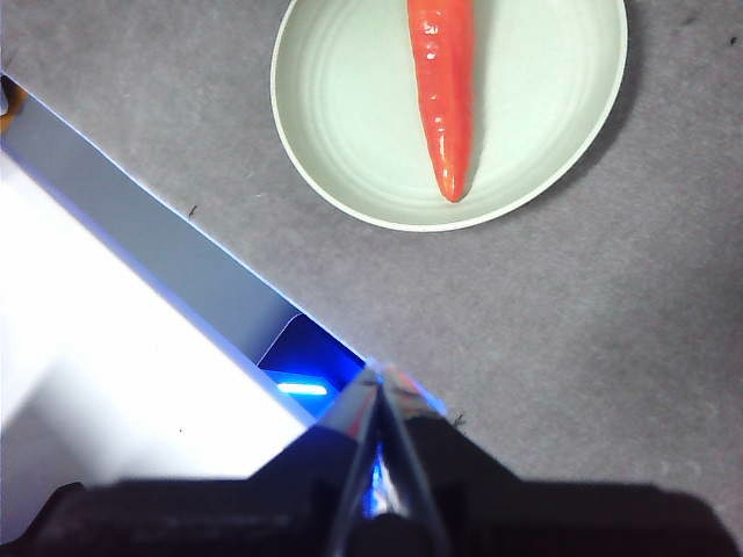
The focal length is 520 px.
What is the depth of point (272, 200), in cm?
33.4
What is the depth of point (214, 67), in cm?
35.8
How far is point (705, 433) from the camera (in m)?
0.254
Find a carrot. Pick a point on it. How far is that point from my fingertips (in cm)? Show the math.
Where the fingertips would meet: at (380, 378), depth ≈ 13.4 cm
Carrot: at (447, 94), depth ≈ 28.9 cm
Forward = object depth - fingertip depth = 28.9 - 13.4 = 15.5 cm
Right of the fingertips ≈ 3.7 cm
Down from the fingertips ≈ -12.7 cm
Straight-line distance = √(forward² + right² + down²) = √(15.5² + 3.7² + (-12.7)²) = 20.4 cm
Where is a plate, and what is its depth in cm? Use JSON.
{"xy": [350, 103], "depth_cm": 32.6}
